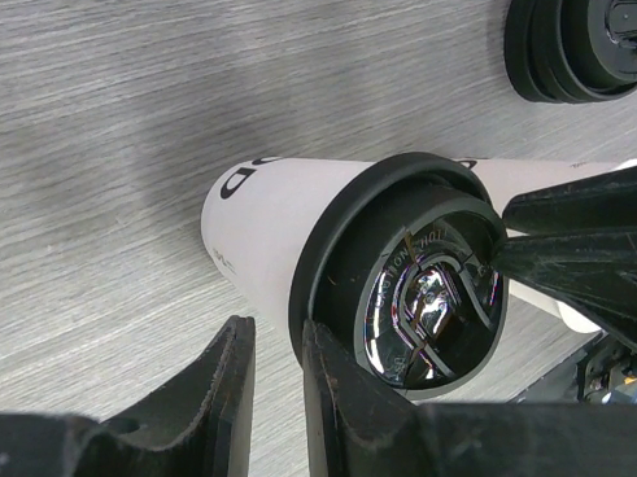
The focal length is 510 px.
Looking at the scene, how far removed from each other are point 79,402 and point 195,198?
0.361ft

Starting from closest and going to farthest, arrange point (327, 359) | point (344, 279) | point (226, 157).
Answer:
point (327, 359)
point (344, 279)
point (226, 157)

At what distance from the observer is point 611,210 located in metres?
0.164

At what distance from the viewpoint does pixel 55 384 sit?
220 millimetres

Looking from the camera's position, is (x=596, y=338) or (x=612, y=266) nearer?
(x=612, y=266)

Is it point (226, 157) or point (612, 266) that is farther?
point (226, 157)

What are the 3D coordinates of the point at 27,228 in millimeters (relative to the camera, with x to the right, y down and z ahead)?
(-117, -4, 198)

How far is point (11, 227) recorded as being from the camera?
0.639 feet

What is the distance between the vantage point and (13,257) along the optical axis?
0.649ft

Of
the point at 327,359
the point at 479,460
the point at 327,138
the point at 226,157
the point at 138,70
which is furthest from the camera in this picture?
the point at 327,138

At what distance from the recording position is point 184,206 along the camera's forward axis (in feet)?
0.773

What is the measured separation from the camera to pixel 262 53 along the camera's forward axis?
0.240 m

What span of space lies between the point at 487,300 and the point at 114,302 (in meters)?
0.159

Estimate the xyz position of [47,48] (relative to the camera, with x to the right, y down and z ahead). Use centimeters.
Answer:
(-10.2, -7.2, 18.8)

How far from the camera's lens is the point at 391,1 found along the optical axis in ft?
0.904

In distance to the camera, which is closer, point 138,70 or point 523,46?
point 138,70

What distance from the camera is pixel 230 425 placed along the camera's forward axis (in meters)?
0.080

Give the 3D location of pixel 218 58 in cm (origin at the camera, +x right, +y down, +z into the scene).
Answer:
(-4.5, -8.0, 22.8)

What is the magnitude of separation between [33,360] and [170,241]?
7.9 centimetres

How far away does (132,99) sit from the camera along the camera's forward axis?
0.211 meters

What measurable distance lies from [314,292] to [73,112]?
0.128 metres

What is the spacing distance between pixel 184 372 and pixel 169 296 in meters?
0.152

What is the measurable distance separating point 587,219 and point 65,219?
0.196 m
